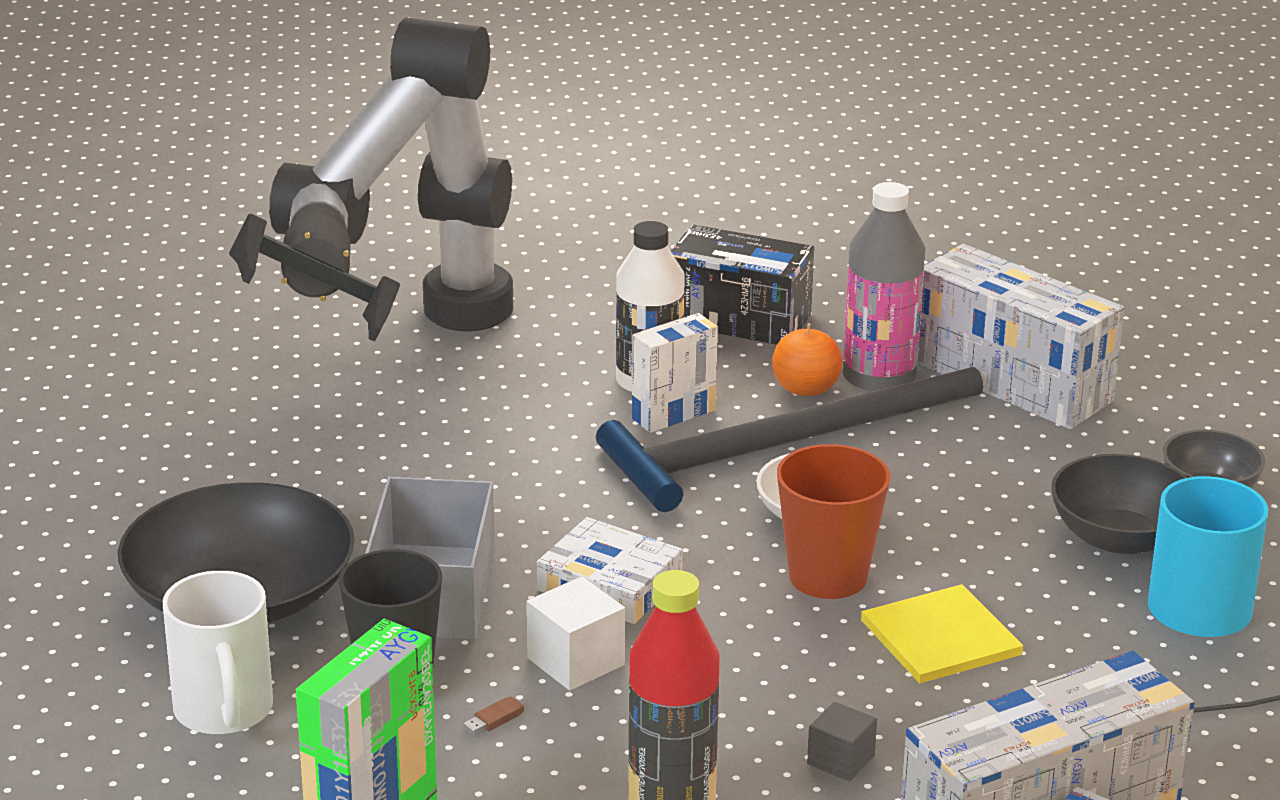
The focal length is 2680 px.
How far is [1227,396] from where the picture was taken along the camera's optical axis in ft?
7.649

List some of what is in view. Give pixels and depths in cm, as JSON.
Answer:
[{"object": "bowl", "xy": [240, 539], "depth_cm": 210.6}, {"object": "USB stick", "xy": [494, 715], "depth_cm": 191.7}]

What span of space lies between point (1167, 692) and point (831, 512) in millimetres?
322

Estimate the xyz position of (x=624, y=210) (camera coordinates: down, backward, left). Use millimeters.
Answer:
(-187, -2634, 15)

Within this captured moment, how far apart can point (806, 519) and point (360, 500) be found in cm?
38.6

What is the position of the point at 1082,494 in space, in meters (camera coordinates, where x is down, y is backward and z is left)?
(0.076, -2.162, -0.358)

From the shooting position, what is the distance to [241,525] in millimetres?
2111

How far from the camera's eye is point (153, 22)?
119.54 inches

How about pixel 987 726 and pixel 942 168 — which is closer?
pixel 987 726

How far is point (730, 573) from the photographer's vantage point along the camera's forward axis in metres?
2.088

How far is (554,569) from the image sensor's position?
2045mm

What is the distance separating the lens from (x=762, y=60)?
9.705 feet

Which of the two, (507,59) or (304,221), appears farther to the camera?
(507,59)

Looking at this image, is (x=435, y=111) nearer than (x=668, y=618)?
No

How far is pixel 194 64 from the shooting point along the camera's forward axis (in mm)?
2935

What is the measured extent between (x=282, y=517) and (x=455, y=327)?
363mm

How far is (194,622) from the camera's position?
193.3cm

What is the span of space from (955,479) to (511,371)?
0.412m
